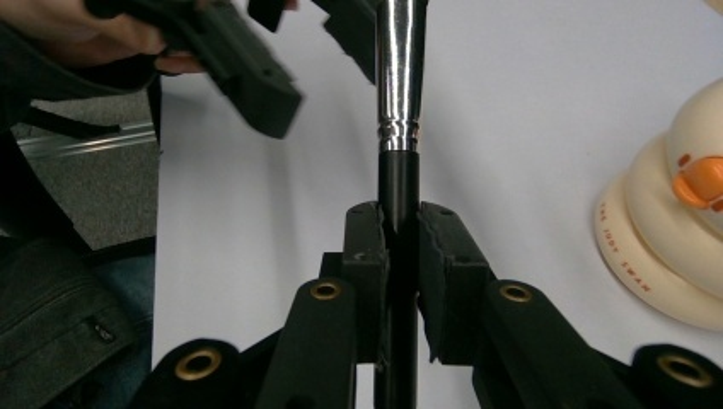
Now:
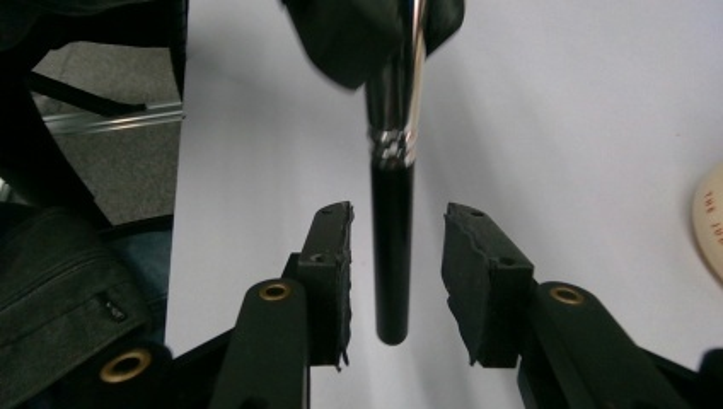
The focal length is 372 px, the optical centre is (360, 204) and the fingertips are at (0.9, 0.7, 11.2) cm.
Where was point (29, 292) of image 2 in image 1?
[21, 320]
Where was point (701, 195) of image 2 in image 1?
[599, 205]
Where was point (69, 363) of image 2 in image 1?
[62, 384]
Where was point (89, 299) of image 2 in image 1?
[78, 323]
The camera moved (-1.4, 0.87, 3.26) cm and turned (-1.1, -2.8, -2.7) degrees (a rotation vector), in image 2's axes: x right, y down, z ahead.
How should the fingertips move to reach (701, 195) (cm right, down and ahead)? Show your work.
Same point in image 1: (599, 205)
Lens distortion: small
Without the rotation = (599, 205) rotated by (1.1, 2.8, 2.7) degrees = (625, 210)
Shift in x = 625 - 701 = -76 px
Pixels from centre = 625 - 360 = 265 px
Depth = (focal length * move right - pixels from centre * move ahead) / shift = (372 * (-1.4) - 265 * 3.26) / (-76) = (-520.8 - 863.9) / (-76) = -1384.7 / (-76) = 18.2 cm
Right of the camera = (x - centre x) * depth / focal length = (701 - 360) * 18.2 / 372 = 16.7 cm
Down from the camera = (y - centre y) * depth / focal length = (195 - 204) * 18.2 / 372 = -0.4 cm
Offset = (right, down, depth) - fingertips = (16.7, -0.4, 18.2) - (0.9, 0.7, 11.2) = (15.8, -1.1, 7.0) cm
Between the fingers? no
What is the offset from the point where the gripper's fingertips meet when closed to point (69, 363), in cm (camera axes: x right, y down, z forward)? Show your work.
Same point in image 1: (62, 384)
Lens distortion: small
Without the rotation = (62, 384) rotated by (1.1, 2.8, 2.7) degrees = (86, 356)
Shift in x = 86 - 69 = 17 px
Pixels from centre = 86 - 360 = -274 px
Depth = (focal length * move right - pixels from centre * move ahead) / shift = (372 * (-1.4) - (-274) * 3.26) / 17 = (-520.8 - (-893.24)) / 17 = 372.44 / 17 = 21.9 cm
Right of the camera ~ -17.4 cm
Down from the camera ~ 9.5 cm
Offset = (right, down, depth) - fingertips = (-17.4, 9.5, 21.9) - (0.9, 0.7, 11.2) = (-18.3, 8.8, 10.7) cm
Between the fingers? no
